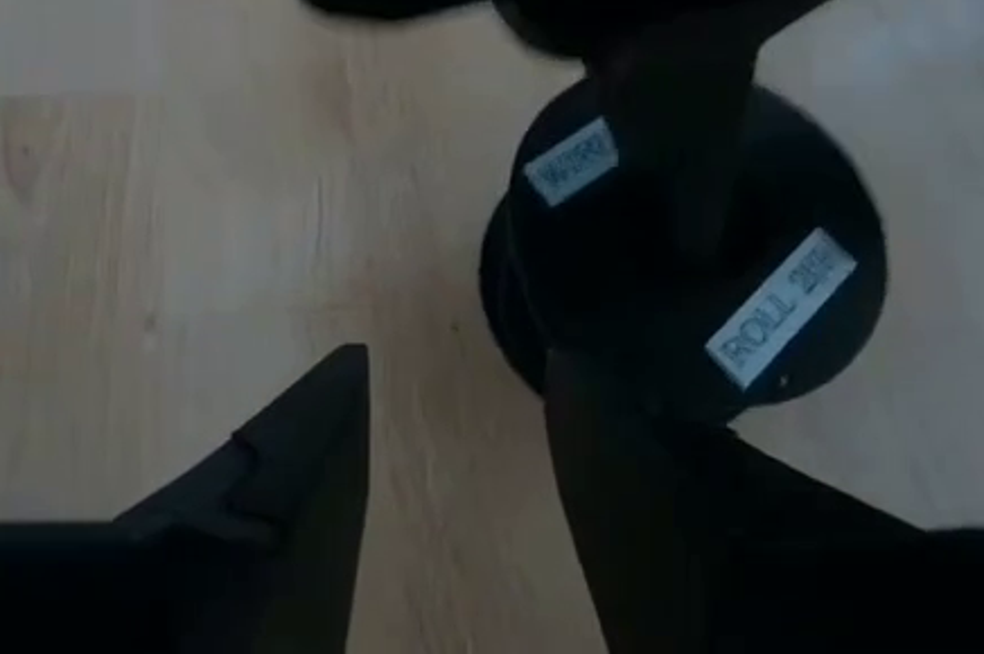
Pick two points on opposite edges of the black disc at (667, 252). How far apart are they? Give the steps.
True size: about 6.6 cm
Edges: (510, 242), (884, 266)
Size in the image = sqrt((884 - 510)^2 + (266 - 242)^2) = 375 px
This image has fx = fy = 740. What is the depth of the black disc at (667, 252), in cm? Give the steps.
Depth = focal length * true size / size in the image = 740 * 6.6 / 375 = 13.0 cm
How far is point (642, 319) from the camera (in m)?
0.12
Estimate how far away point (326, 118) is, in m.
0.17
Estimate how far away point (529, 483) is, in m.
0.14
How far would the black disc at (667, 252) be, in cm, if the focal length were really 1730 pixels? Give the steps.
Depth = focal length * true size / size in the image = 1730 * 6.6 / 375 = 30.4 cm
